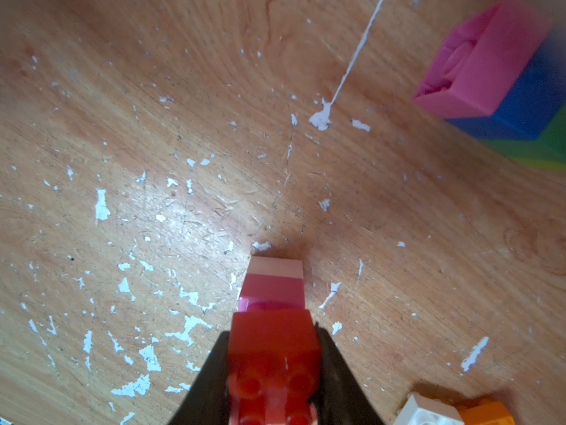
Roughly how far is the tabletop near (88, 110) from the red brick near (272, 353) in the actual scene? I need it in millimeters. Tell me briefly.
Straight line: 153 mm.
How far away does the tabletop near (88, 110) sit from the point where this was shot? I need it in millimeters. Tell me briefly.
The camera is 129 mm from the tabletop near (88, 110).
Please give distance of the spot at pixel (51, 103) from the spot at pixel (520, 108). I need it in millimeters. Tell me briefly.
226 mm or so.
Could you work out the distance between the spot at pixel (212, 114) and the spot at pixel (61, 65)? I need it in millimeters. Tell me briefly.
Somewhere around 87 mm.
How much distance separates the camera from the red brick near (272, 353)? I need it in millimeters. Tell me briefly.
It's about 77 mm away.
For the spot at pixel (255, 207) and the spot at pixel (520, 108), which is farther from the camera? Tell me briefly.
The spot at pixel (255, 207) is more distant.
